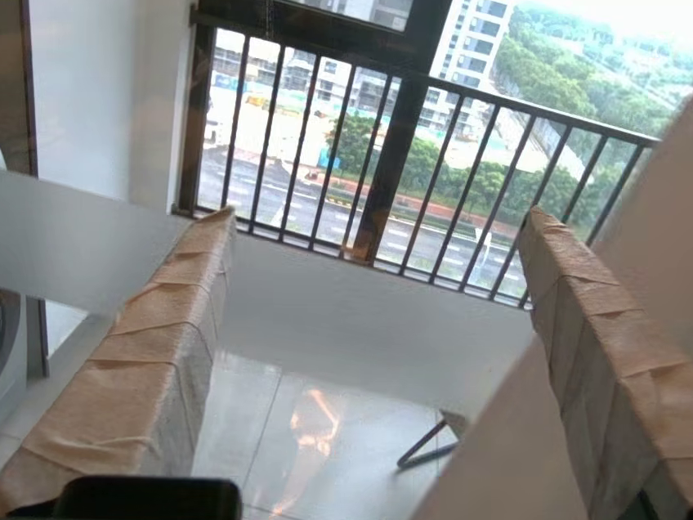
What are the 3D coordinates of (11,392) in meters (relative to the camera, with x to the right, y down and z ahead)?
(-0.925, 0.367, 1.452)

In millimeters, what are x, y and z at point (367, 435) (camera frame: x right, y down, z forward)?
(72, 578, 1753)

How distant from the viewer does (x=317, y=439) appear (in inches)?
66.84

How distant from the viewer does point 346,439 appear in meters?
1.722

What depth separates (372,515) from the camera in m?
1.522

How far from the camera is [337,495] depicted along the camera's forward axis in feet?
5.100

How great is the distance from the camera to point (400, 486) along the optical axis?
1.627 m

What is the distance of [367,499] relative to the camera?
5.138 feet

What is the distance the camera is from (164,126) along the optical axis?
1748mm

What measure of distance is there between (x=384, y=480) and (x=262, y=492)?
1.232 ft

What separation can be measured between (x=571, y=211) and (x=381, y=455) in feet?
3.385

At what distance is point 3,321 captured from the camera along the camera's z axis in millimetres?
1286

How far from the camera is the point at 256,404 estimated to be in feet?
5.775

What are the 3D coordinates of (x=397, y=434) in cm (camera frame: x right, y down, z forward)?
(17.4, 58.6, 178.7)
